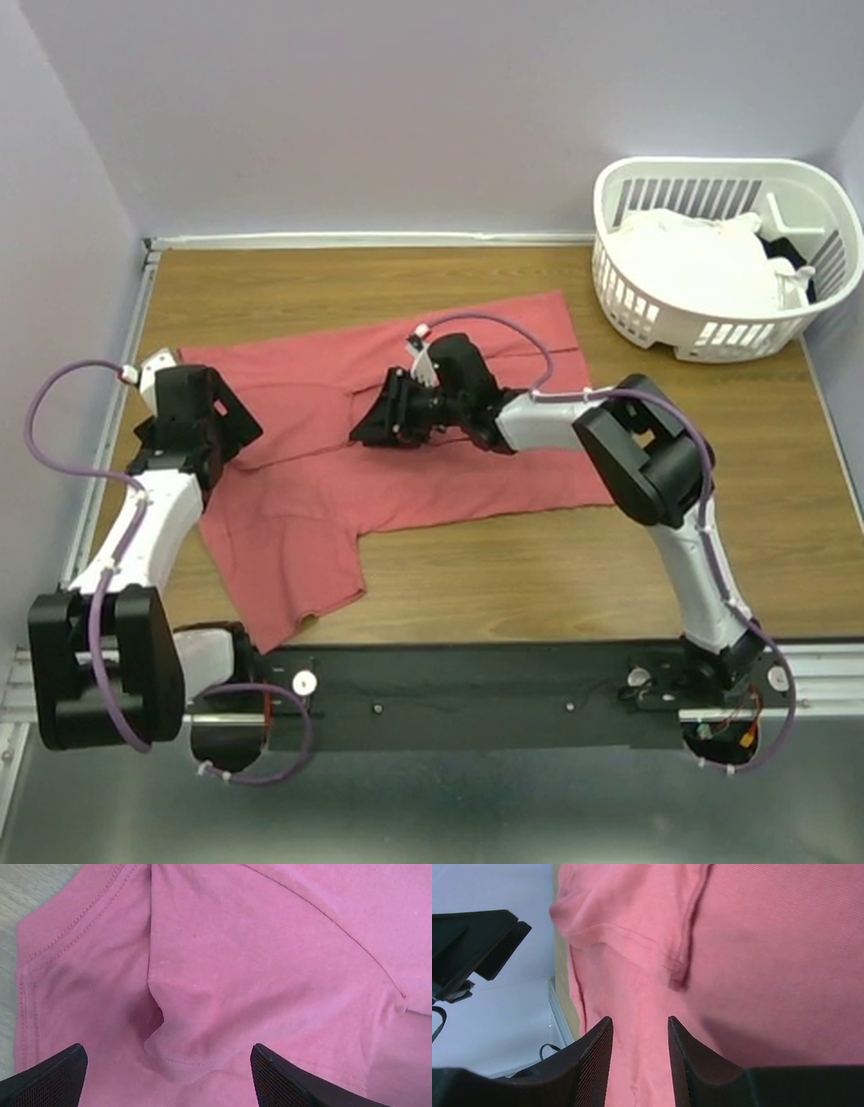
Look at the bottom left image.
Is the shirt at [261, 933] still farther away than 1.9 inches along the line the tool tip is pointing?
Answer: yes
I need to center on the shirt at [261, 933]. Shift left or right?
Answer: Looks like right.
